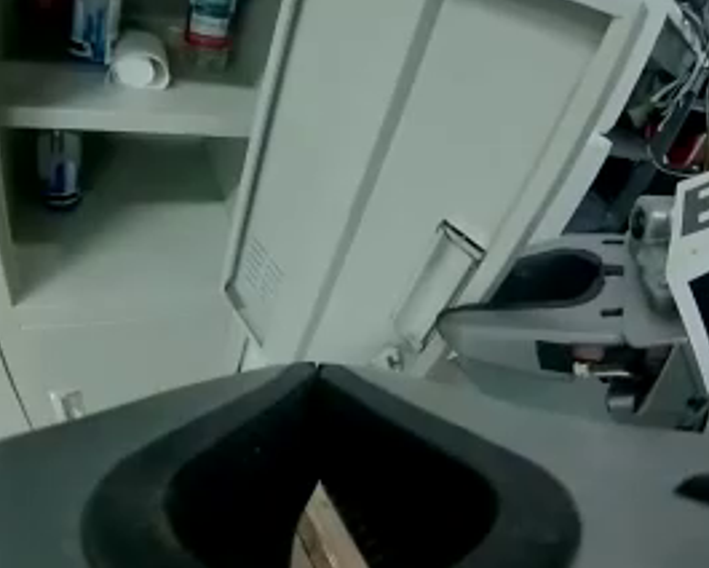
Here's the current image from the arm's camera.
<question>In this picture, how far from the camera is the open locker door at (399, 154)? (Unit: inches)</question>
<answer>10.4 inches</answer>
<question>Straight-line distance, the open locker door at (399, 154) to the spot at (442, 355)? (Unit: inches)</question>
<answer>5.2 inches</answer>
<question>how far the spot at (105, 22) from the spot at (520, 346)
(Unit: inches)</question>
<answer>19.3 inches</answer>
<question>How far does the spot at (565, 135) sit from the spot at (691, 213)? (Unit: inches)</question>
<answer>2.8 inches</answer>
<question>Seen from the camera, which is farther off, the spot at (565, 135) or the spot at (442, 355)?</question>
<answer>The spot at (442, 355)</answer>
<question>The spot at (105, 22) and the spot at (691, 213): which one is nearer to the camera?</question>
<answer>The spot at (691, 213)</answer>
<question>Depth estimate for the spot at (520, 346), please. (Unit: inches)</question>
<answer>8.0 inches</answer>
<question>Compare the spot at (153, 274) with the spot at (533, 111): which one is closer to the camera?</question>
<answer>The spot at (533, 111)</answer>
